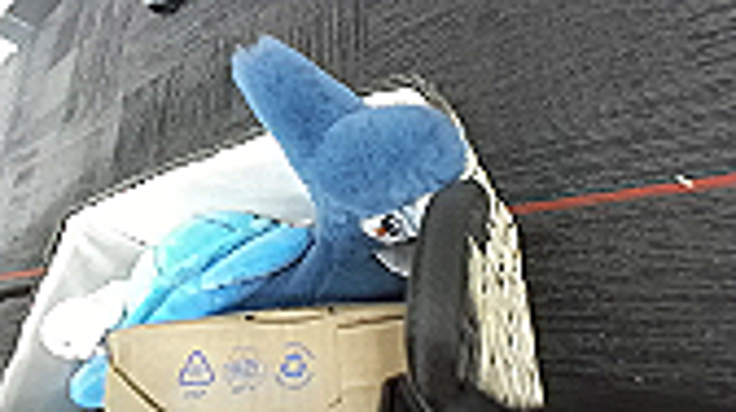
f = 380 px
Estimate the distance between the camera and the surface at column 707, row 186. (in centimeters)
~26.0 cm.
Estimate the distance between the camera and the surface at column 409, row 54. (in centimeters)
~42.9 cm.
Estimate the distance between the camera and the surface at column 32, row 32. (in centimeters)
~144.4 cm.
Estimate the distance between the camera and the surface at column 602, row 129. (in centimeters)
~30.4 cm.
